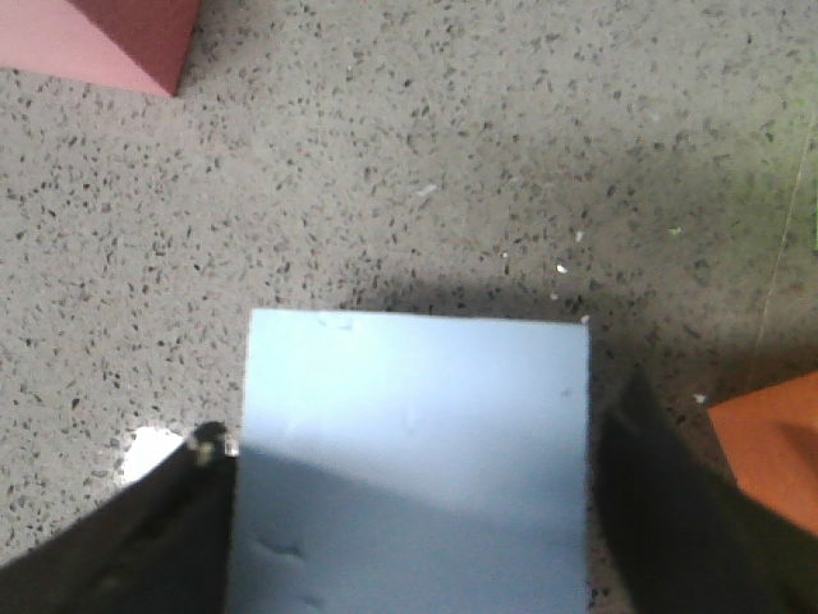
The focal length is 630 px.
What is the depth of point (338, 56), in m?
0.187
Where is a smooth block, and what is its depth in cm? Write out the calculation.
Pixel: (413, 454)
Edges: (239, 461), (586, 461)
Apparent size = 586 - 239 = 347 px
Actual size: about 5.9 cm
Depth = focal length * actual size / apparent size = 630 * 5.9 / 347 = 10.7 cm
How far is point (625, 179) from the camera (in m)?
0.174
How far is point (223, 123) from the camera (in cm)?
18.7
